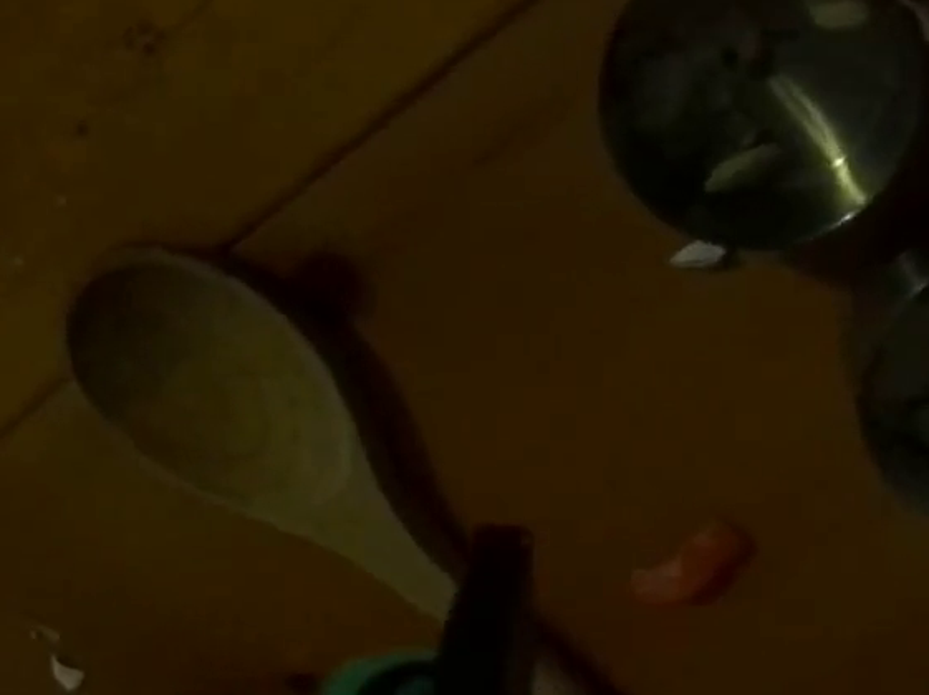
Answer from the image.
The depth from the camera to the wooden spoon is 0.287m.
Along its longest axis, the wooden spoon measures 0.091m.
